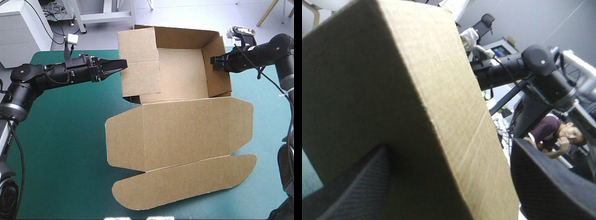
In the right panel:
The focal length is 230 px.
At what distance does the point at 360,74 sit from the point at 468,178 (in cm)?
7.8

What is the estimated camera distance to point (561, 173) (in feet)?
0.269

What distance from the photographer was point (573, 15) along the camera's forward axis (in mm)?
2237

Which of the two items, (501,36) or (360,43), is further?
(501,36)

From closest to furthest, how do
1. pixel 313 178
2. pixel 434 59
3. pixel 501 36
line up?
pixel 434 59, pixel 313 178, pixel 501 36

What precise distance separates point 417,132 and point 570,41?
2571 millimetres

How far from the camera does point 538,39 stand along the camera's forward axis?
7.762 ft

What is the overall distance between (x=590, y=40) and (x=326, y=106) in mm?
2622

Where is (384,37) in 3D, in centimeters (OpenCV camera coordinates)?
(-2.7, -2.7, 10.0)

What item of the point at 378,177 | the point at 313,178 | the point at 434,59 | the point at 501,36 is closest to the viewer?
the point at 378,177

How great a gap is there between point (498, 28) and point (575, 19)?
2.378ft

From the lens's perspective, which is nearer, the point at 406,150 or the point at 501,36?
the point at 406,150

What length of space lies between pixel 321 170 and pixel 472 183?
0.090 metres

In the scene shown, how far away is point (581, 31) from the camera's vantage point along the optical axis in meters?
2.240

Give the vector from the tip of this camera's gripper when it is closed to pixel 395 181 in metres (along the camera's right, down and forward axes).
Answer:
(-0.029, 0.013, 0.003)

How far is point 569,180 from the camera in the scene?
0.077m

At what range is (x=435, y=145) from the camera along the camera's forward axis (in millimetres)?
109

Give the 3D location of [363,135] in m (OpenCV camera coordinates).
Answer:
(-0.044, 0.020, 0.120)

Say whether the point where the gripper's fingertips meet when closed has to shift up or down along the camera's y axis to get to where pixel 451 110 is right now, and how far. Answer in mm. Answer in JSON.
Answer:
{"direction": "up", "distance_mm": 24}

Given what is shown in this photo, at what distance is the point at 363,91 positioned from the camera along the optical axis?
0.112 m

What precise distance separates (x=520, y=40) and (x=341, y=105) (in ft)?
8.281

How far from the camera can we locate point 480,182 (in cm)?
14.0

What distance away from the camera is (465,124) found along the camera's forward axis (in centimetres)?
14.7

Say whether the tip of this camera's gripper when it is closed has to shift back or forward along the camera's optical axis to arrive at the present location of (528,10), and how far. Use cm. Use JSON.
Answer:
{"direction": "forward", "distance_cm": 222.1}

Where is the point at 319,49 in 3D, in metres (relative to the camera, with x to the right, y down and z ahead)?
(-0.062, -0.024, 0.111)

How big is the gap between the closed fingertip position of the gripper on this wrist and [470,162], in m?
0.020

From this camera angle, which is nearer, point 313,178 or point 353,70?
point 353,70
